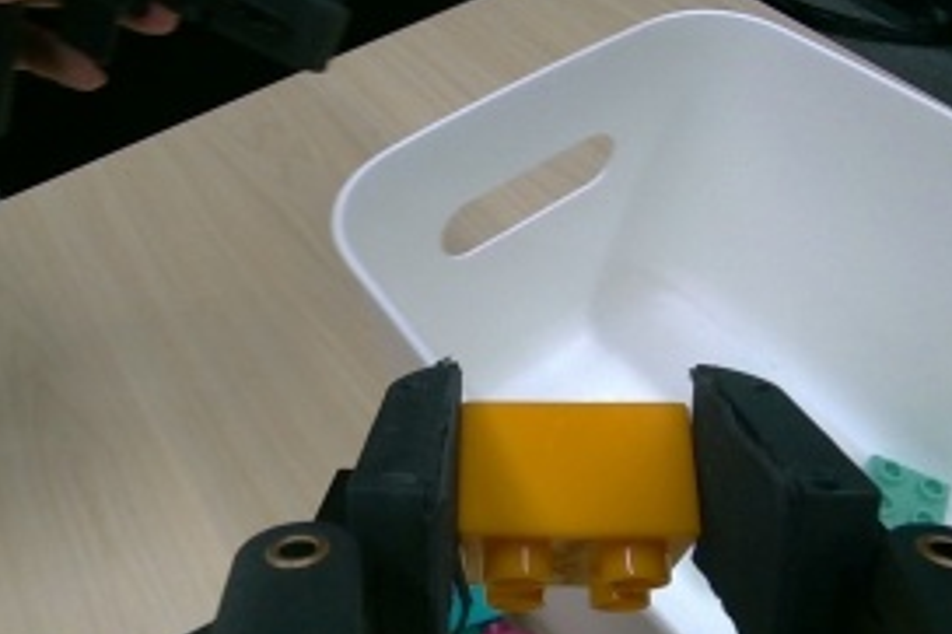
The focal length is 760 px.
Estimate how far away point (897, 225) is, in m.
0.27
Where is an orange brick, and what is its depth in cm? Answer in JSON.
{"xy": [575, 478], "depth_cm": 9.3}
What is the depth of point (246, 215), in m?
0.44
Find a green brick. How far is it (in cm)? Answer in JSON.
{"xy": [904, 488], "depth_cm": 29.7}
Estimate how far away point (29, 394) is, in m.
0.37
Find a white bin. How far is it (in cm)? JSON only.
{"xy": [470, 180], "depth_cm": 26.8}
